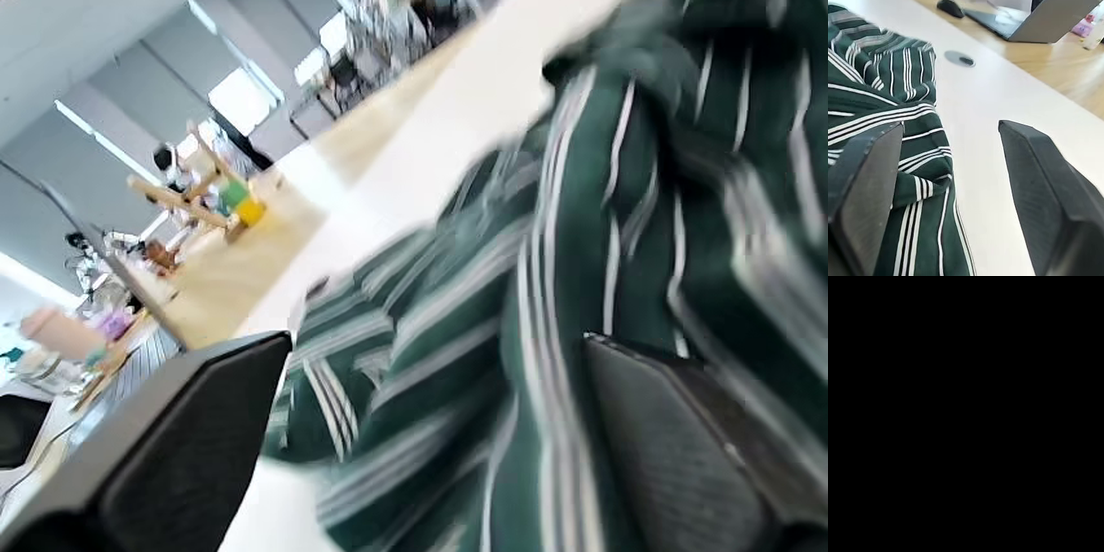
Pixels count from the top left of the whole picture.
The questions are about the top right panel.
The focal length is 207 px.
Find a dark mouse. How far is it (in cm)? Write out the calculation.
Pixel: (950, 7)
Endpoints: (938, 1), (964, 13)
Span in the image = √((964 - 938)² + (13 - 1)²) = 29 px
Real span ≈ 8.6 cm
Depth = focal length × real span / span in the image = 207 × 8.6 / 29 = 61.4 cm
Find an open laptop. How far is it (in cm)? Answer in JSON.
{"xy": [1053, 13], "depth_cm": 59.9}
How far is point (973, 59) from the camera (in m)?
0.390
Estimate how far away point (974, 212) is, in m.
0.154
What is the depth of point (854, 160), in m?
0.065
